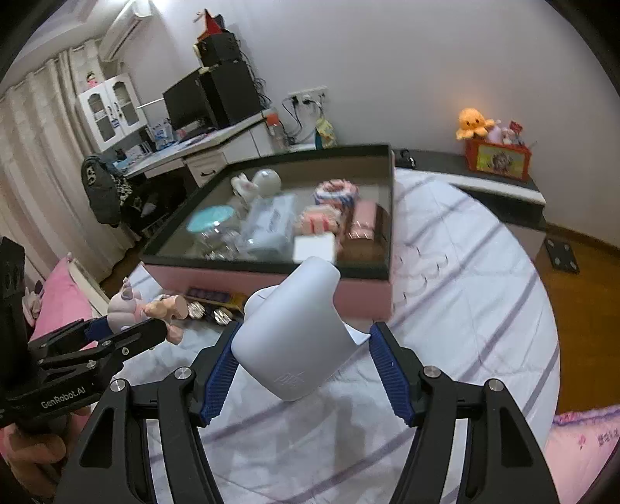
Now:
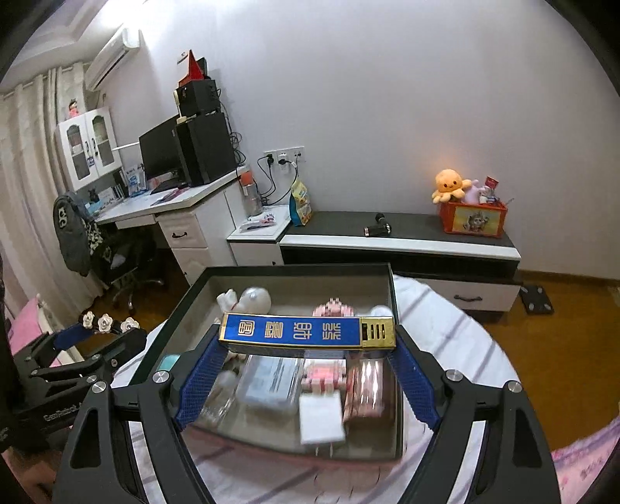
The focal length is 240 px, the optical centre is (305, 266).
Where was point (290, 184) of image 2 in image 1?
[315, 122]
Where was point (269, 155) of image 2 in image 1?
[294, 97]
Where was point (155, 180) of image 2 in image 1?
[182, 131]
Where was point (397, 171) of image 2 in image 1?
[420, 110]
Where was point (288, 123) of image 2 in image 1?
[309, 67]
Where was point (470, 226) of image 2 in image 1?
[494, 165]
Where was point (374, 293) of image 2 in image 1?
[378, 175]
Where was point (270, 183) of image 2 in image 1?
[296, 123]
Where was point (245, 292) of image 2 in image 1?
[257, 173]
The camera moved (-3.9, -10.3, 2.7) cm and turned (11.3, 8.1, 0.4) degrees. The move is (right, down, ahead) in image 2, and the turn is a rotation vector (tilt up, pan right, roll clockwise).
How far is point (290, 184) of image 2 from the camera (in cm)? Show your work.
Match in image 1: (315, 122)
Lens distortion: too large to triangulate
Depth by eye ≈ 132.7 cm
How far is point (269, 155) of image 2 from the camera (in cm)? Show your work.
Match in image 1: (294, 97)
Lens distortion: too large to triangulate
Depth by eye ≈ 126.1 cm
